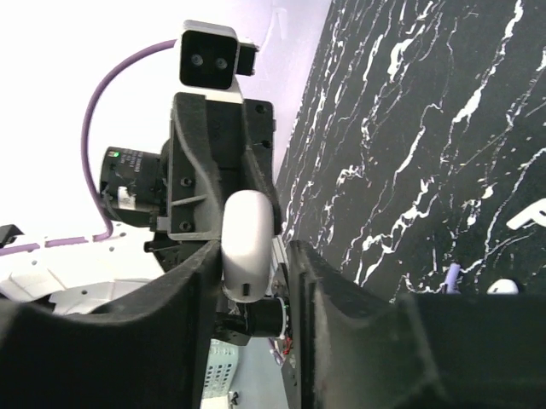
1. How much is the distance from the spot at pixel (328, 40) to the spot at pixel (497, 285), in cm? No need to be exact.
45
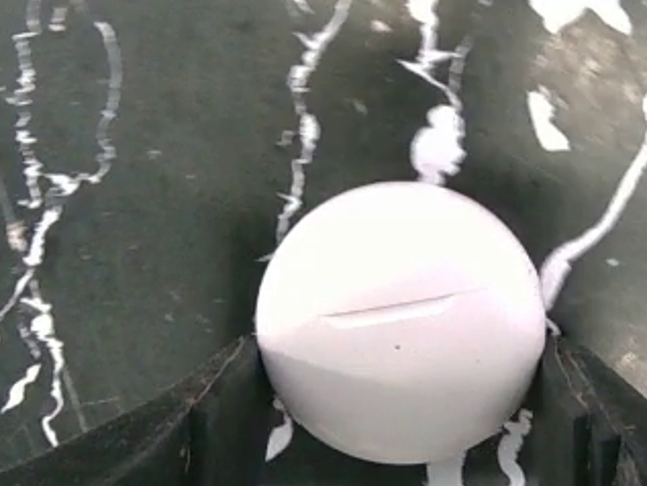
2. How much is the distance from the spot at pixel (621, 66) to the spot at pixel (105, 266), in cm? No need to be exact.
10
